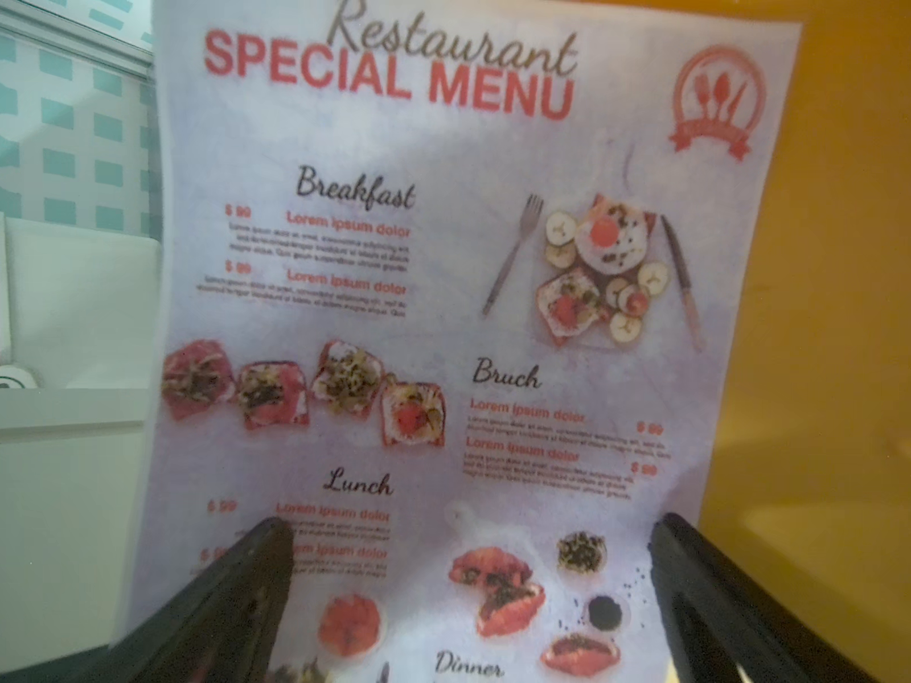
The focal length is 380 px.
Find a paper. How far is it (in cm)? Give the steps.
Location: (463, 188)
Endpoints: (163, 328), (727, 357)
Span in the image = sqrt((727 - 163)^2 + (357 - 328)^2) = 565 px
Real span: about 13.7 cm
Distance from the camera = focal length * real span / span in the image = 380 * 13.7 / 565 = 9.2 cm
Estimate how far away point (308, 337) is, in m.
0.09
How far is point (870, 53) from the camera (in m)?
0.07
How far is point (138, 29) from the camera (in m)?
0.52
